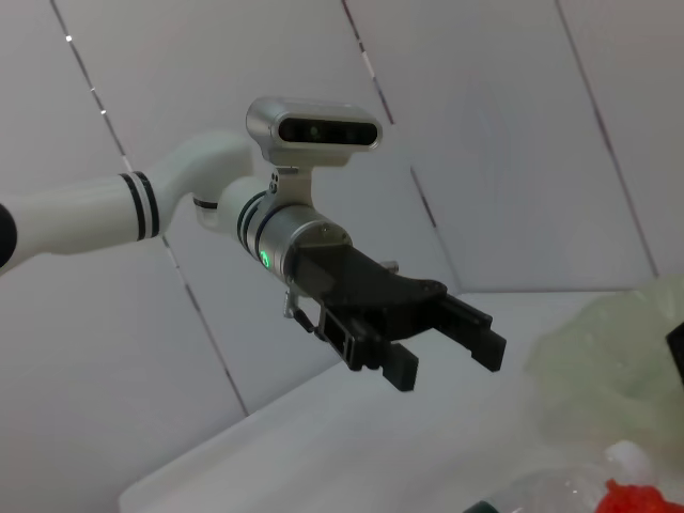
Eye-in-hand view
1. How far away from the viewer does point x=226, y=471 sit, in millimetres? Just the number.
772
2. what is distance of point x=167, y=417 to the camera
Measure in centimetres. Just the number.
93.5
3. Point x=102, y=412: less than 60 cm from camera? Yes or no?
no
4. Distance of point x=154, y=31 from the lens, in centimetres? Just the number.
93.5
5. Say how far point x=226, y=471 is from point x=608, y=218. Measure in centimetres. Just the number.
53.5
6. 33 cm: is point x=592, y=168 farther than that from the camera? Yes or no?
yes
